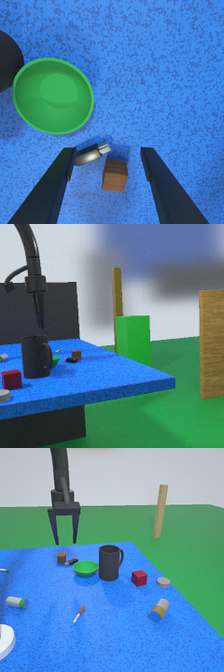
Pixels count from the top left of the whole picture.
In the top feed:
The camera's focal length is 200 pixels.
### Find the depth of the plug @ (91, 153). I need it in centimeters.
Looks like 26.3 cm.

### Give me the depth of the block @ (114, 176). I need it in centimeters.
It's roughly 25.9 cm from the lens.

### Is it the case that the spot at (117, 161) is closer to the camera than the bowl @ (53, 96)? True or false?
false

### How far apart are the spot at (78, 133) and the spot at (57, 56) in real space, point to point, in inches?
Around 4.1 in, point to point.

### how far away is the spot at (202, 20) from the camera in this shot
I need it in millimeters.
Estimated at 214 mm.

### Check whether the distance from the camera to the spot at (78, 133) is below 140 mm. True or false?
false

